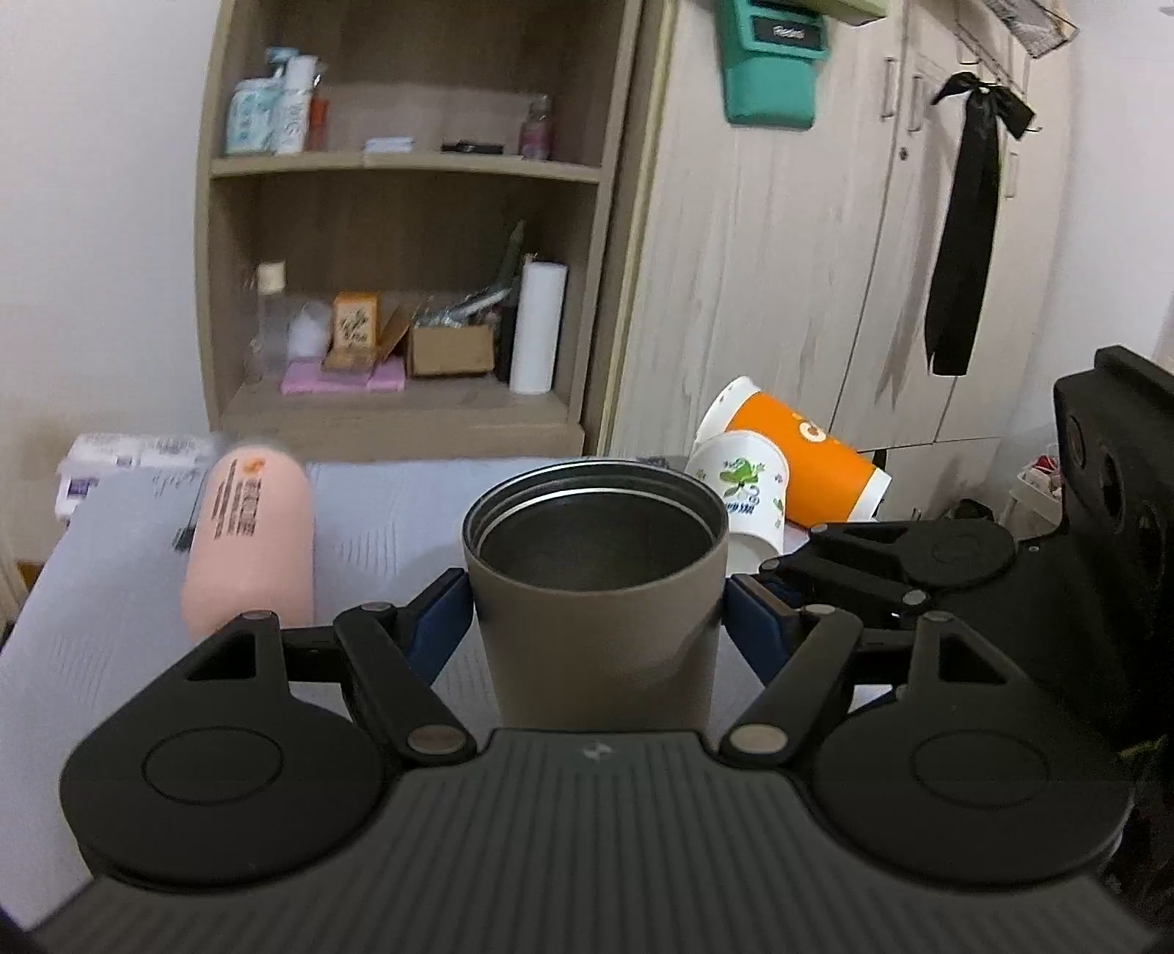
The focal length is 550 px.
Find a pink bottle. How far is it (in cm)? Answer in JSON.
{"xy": [254, 528], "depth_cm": 19.3}
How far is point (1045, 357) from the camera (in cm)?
99.2
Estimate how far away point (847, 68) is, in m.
0.542
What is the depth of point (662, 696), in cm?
12.5
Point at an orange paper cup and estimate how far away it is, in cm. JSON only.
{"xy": [837, 485], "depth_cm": 34.1}
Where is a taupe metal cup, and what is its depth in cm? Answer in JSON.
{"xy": [596, 564], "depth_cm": 17.4}
